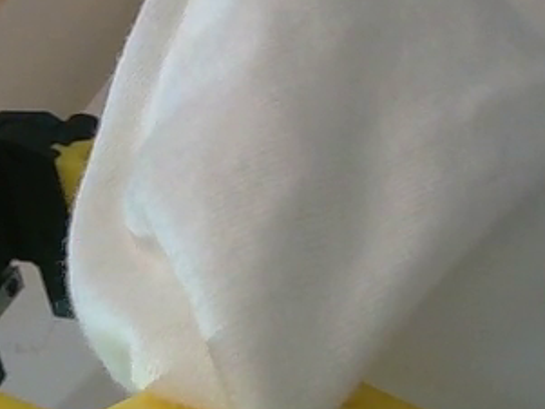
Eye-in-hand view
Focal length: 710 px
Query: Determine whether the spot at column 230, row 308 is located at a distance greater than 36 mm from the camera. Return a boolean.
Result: True
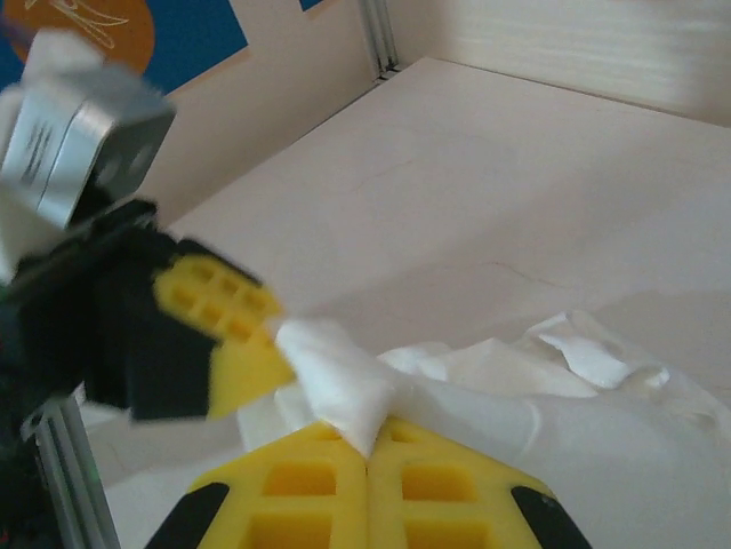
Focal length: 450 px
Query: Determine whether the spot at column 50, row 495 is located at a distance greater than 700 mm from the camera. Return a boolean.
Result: False
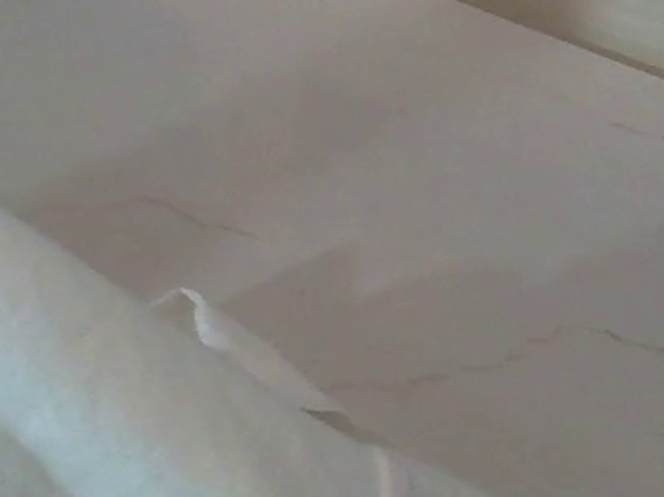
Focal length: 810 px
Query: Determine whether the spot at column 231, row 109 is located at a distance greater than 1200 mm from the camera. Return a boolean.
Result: False
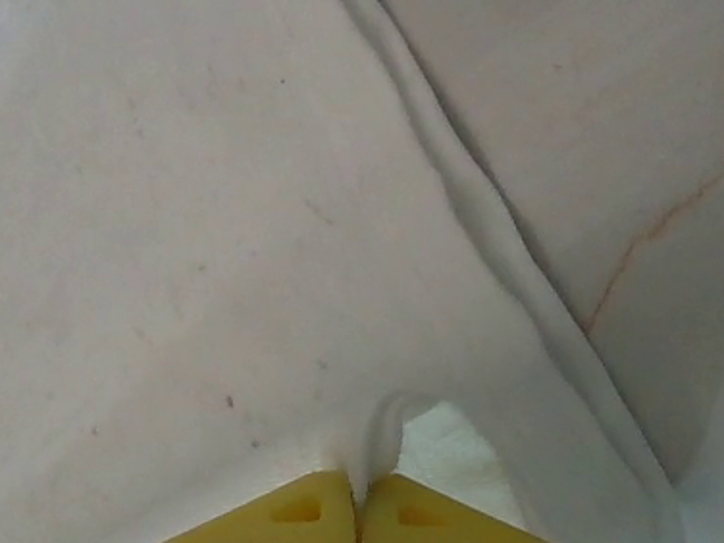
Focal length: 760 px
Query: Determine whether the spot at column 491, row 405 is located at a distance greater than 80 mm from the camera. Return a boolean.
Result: True
